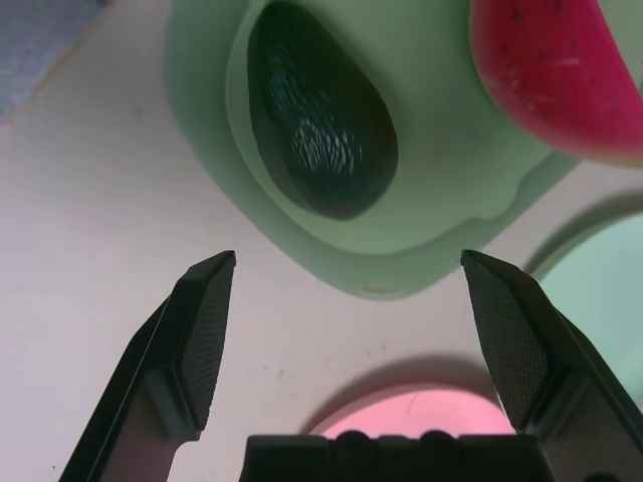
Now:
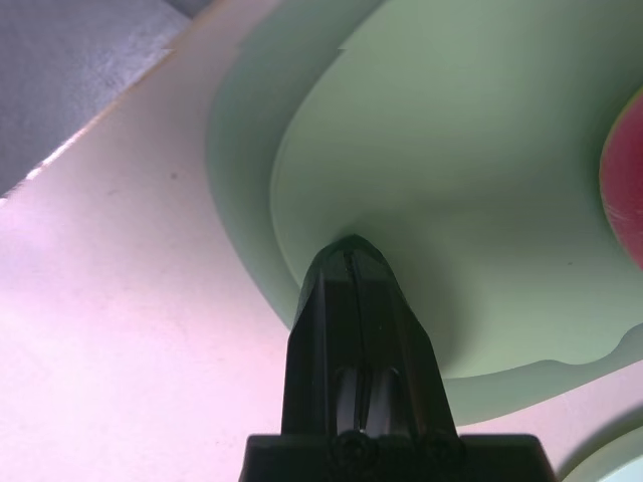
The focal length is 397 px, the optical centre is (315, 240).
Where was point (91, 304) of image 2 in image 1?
[81, 260]
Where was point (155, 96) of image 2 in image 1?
[110, 47]
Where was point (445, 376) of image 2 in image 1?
[400, 250]
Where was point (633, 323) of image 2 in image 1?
[522, 172]
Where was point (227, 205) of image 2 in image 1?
[193, 136]
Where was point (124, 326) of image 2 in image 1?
[116, 275]
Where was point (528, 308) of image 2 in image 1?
[449, 177]
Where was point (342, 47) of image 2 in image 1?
out of view
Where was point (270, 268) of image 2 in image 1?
[241, 187]
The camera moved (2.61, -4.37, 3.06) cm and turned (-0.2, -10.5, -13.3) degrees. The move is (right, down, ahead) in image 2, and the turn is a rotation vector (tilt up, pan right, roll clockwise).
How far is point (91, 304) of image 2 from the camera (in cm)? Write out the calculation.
Same point in image 1: (81, 260)
Lens distortion: small
Corrected for the turn = (81, 260) rotated by (0.2, 10.5, 13.3) degrees = (171, 215)
Shift in y = 215 - 304 = -89 px
Pixels from centre = 215 - 240 = -25 px
Depth = (focal length * move down - pixels from centre * move ahead) / shift = (397 * (-4.37) - (-25) * 3.06) / (-89) = (-1734.89 - (-76.5)) / (-89) = -1658.39 / (-89) = 18.6 cm
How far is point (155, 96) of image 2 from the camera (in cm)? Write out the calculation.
Same point in image 1: (110, 47)
Lens distortion: small
Corrected for the turn = (110, 47) rotated by (0.2, 10.5, 13.3) degrees = (240, 26)
Shift in x = 240 - 155 = 85 px
Pixels from centre = 240 - 315 = -75 px
Depth = (focal length * move right - pixels from centre * move ahead) / shift = (397 * 2.61 - (-75) * 3.06) / 85 = (1036.17 - (-229.5)) / 85 = 1265.67 / 85 = 14.9 cm
